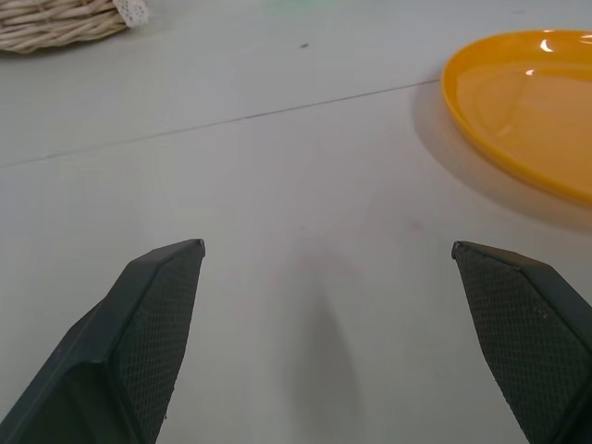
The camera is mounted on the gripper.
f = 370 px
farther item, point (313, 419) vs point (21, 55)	point (21, 55)
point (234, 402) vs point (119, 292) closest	point (119, 292)
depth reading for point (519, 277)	7.3 centimeters
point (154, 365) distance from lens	6.8 centimeters
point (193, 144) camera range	23.8 centimeters
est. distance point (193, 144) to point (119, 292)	18.5 centimeters
